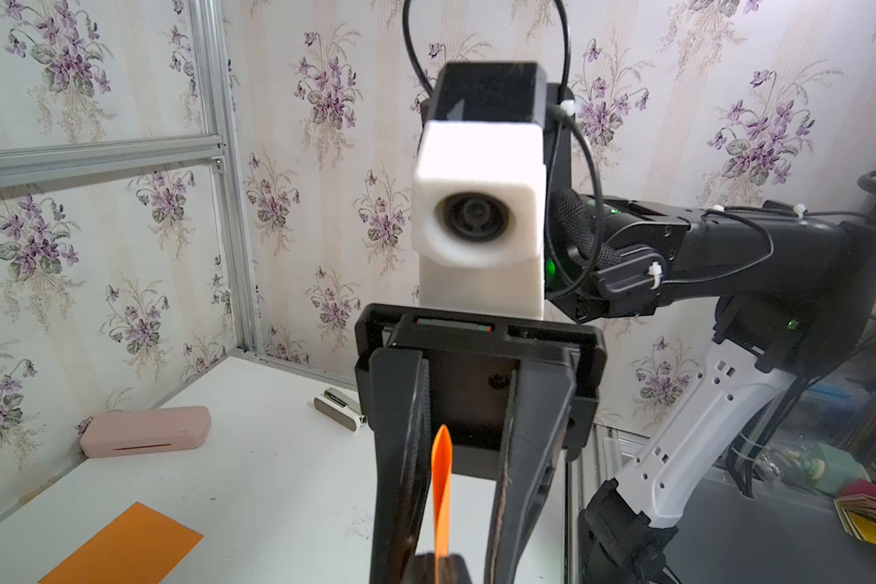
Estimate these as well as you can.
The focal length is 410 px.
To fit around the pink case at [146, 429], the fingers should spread 7 centimeters.
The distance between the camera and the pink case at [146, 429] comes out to 64 centimeters.
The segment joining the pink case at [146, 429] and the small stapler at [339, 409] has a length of 29 centimeters.
